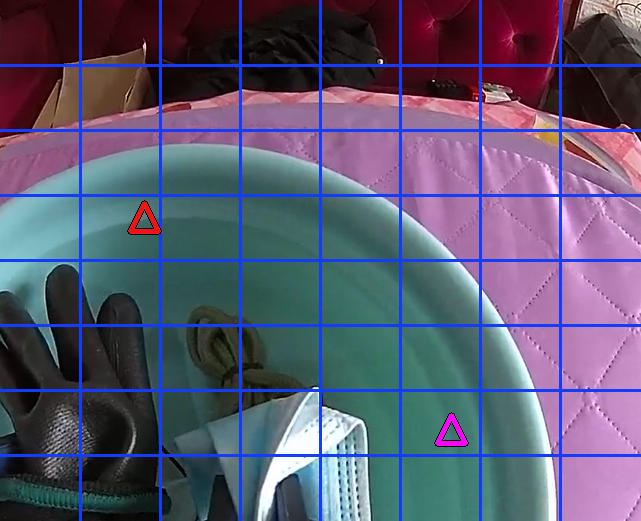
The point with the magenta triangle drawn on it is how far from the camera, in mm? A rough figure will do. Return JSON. {"value_mm": 133}
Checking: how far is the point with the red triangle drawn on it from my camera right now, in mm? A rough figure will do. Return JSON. {"value_mm": 183}
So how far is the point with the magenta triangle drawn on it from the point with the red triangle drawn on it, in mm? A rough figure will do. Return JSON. {"value_mm": 145}
